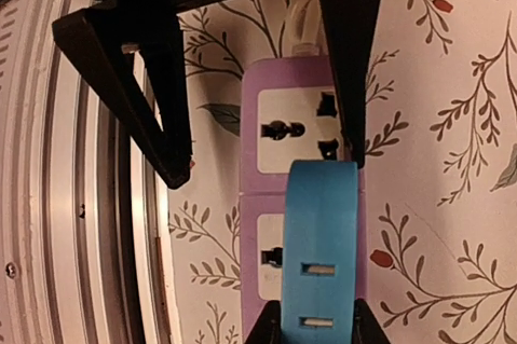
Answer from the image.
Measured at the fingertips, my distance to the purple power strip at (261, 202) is 5.4 cm.
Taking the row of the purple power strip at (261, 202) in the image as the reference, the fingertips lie below it.
